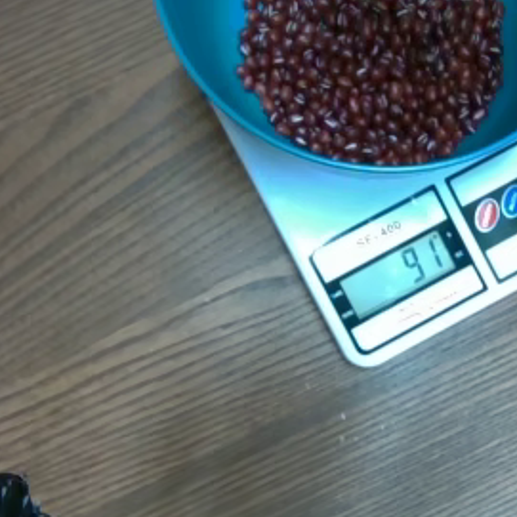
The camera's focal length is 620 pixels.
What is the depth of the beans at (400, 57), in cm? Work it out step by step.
Physical size ≈ 11.5 cm
Endpoints: (241, 57), (502, 57)
Apparent size = 502 - 241 = 261 px
Distance = focal length * physical size / apparent size = 620 * 11.5 / 261 = 27.3 cm
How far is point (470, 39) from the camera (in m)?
0.269
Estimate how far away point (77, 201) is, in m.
0.310
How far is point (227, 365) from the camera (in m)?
0.303
